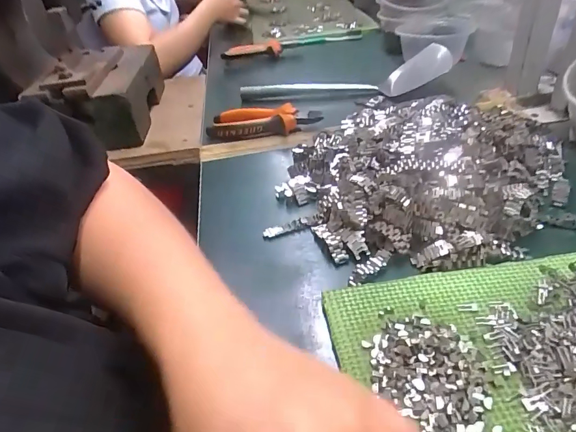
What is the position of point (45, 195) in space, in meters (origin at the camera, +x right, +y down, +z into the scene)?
(-0.144, -0.012, 0.239)

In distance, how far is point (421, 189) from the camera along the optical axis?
1.195ft

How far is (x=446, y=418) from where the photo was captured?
8.92 inches

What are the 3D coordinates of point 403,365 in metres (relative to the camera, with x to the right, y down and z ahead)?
(0.071, 0.092, 0.252)

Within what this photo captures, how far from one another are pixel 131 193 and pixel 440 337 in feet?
0.76

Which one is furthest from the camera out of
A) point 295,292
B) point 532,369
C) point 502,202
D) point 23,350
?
point 502,202

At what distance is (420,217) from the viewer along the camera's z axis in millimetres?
341

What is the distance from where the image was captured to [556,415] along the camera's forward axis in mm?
224

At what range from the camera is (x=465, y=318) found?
0.28 metres

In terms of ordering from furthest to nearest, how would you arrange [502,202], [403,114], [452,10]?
[452,10], [403,114], [502,202]

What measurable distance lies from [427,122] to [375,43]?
1.729ft

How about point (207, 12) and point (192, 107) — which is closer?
point (192, 107)

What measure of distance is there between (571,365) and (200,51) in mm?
1225

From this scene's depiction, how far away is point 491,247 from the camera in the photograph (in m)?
0.33

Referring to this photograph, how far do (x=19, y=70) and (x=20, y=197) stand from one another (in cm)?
47.3

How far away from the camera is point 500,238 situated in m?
0.34

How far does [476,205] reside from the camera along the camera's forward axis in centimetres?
35.0

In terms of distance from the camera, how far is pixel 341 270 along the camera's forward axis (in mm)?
338

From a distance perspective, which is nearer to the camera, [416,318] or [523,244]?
[416,318]

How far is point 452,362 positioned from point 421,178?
0.17 m

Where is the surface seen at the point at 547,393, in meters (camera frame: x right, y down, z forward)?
(0.147, 0.101, 0.233)

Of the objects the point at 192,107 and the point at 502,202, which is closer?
the point at 502,202

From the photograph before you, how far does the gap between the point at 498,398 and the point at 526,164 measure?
0.26 m
